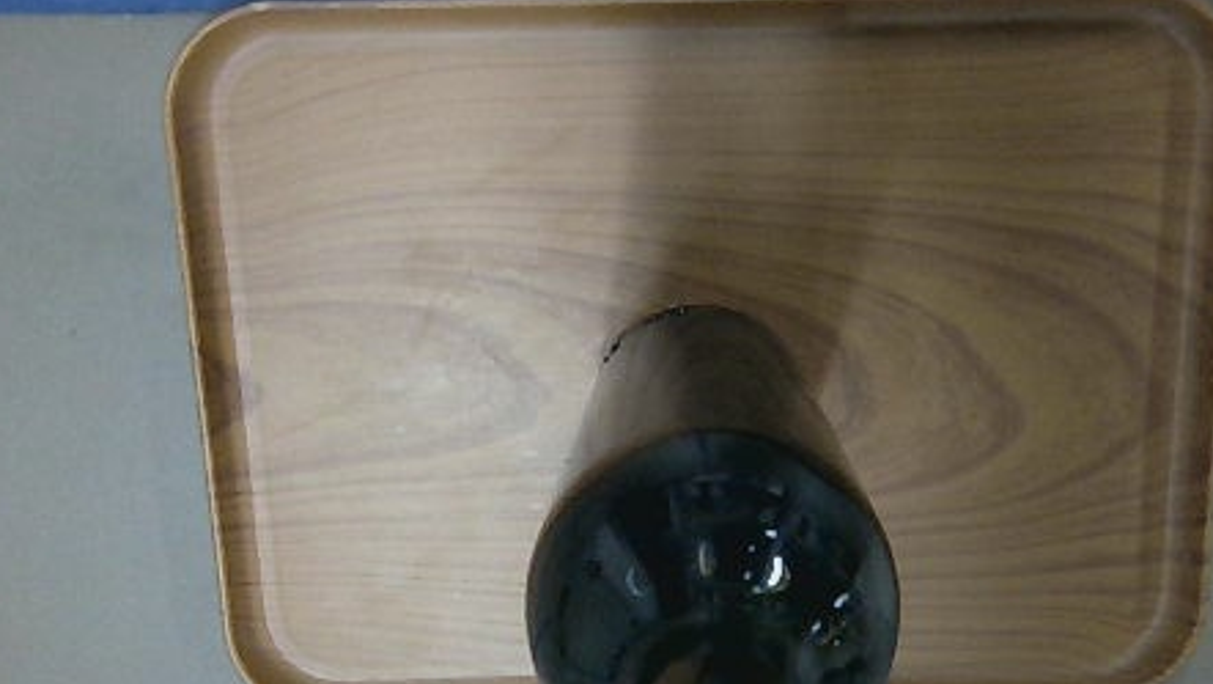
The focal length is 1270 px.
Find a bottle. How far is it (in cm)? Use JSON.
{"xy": [714, 608], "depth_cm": 21.3}
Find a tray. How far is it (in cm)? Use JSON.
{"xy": [964, 196], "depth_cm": 37.9}
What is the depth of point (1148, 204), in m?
0.380
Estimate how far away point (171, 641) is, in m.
0.412
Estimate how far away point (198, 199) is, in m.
0.374
